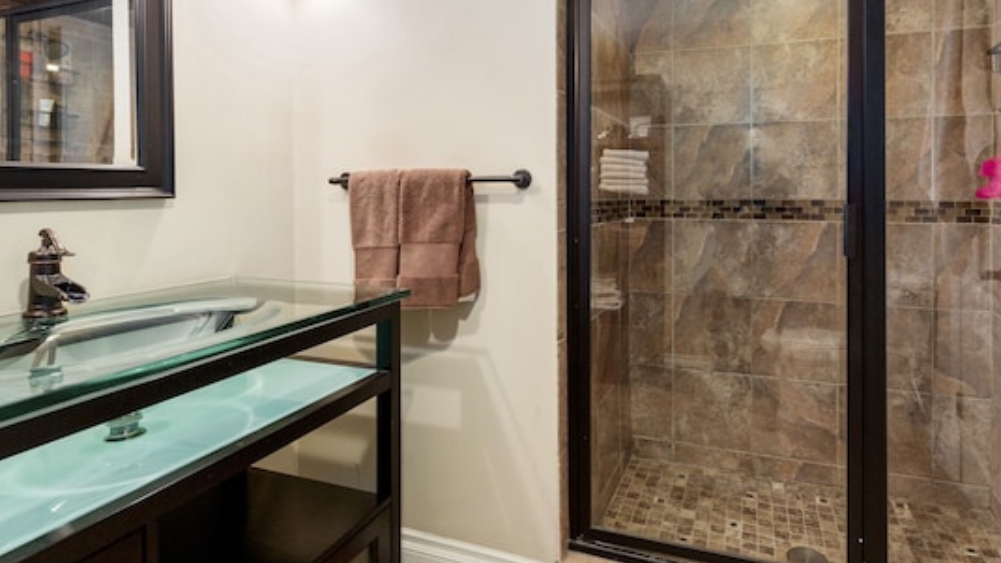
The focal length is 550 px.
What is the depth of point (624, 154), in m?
1.793
